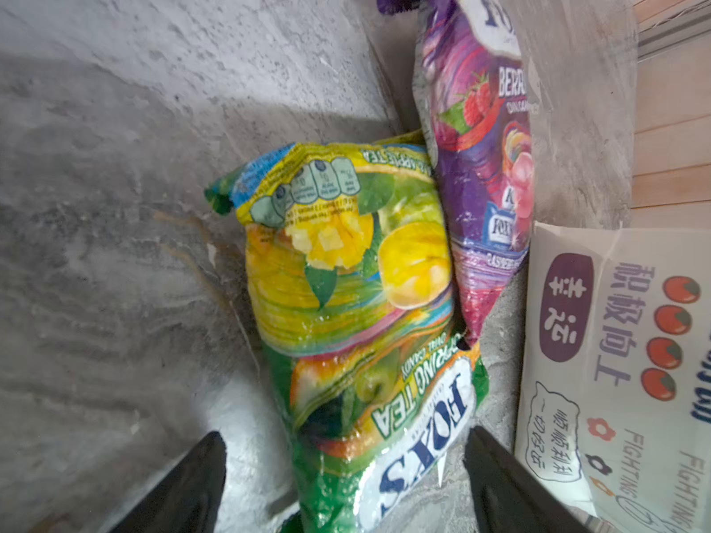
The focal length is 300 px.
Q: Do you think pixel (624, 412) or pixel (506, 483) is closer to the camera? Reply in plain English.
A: Measured from the camera, the closer of pixel (624, 412) and pixel (506, 483) is pixel (506, 483).
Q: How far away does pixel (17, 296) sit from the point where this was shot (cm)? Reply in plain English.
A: Pixel (17, 296) is at a depth of 7.1 cm.
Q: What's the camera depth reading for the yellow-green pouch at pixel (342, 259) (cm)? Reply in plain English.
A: The estimated depth of the yellow-green pouch at pixel (342, 259) from the camera is 9.2 cm.
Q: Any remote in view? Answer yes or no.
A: no
